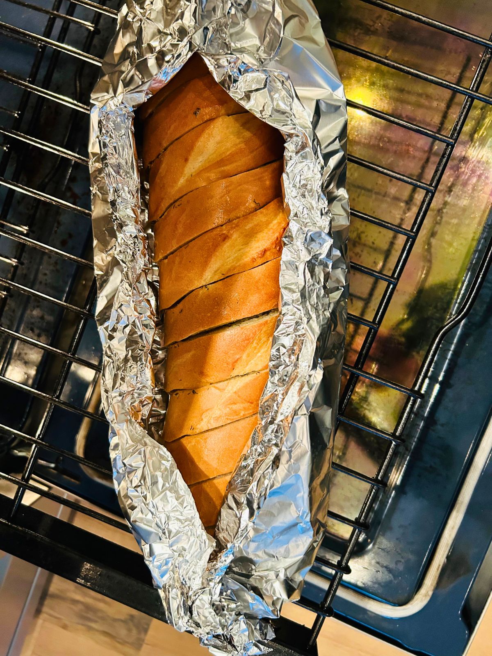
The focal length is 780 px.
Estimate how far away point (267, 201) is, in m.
0.41
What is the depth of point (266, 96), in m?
0.39
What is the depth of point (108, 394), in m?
0.43
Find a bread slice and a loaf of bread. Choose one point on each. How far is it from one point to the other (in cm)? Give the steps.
Bread slice: at (210, 158), depth ≈ 41.0 cm
Loaf of bread: at (212, 272), depth ≈ 40.8 cm
Offset in the image plane ≈ 6.0 cm
Depth offset = 41.0 - 40.8 = 0.2 cm
Straight-line distance = √(offset in the image plane² + depth offset²) = √(6.0² + 0.2²) = 6.0 cm
